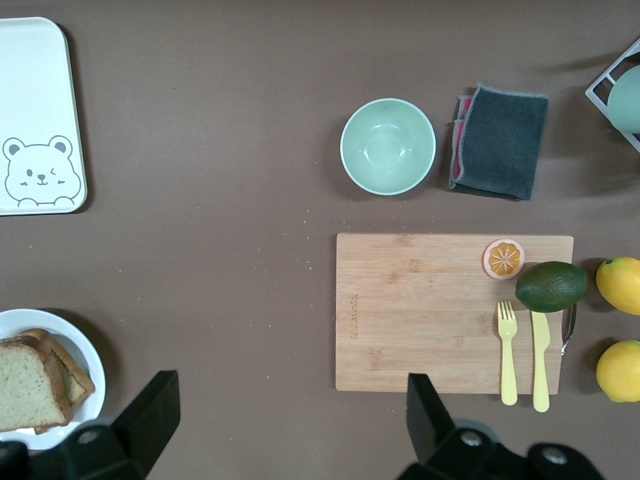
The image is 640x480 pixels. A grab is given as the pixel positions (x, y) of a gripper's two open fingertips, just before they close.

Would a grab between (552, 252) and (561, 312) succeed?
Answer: Yes

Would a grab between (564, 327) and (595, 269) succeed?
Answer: No

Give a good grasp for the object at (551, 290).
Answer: [[542, 317], [557, 254]]

